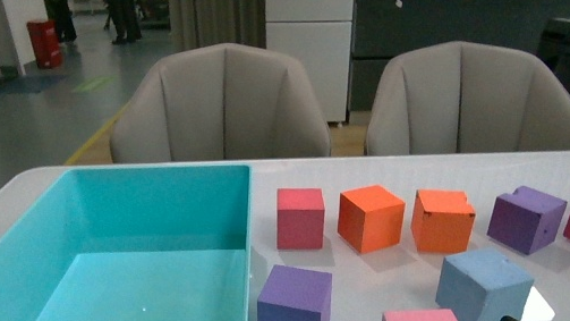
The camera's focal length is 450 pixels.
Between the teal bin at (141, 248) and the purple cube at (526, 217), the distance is 0.487 meters.
